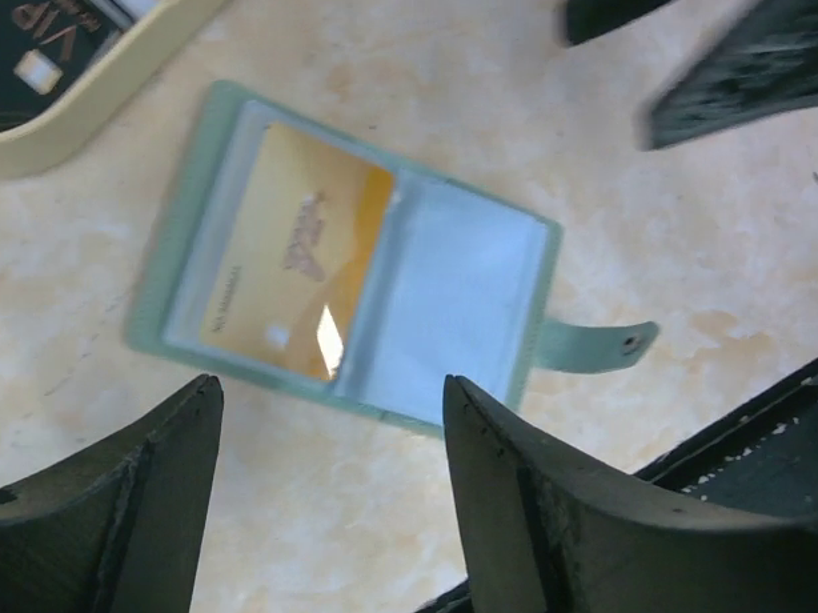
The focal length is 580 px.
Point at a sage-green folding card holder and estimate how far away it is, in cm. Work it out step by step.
Location: (444, 316)
Endpoints: (168, 209), (592, 372)
Span in pixels = sqrt((592 - 168)^2 + (372 - 209)^2) = 454 px
Actual span ≈ 19.2 cm
Distance = focal length * actual span / span in pixels = 580 * 19.2 / 454 = 24.5 cm
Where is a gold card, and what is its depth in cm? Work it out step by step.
Location: (291, 276)
Endpoints: (264, 361), (332, 145)
Span in pixels = sqrt((332 - 264)^2 + (361 - 145)^2) = 226 px
Actual span ≈ 8.6 cm
Distance = focal length * actual span / span in pixels = 580 * 8.6 / 226 = 22.1 cm
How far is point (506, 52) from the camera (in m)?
0.256
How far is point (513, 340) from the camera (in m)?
0.239
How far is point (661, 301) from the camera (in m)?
0.272
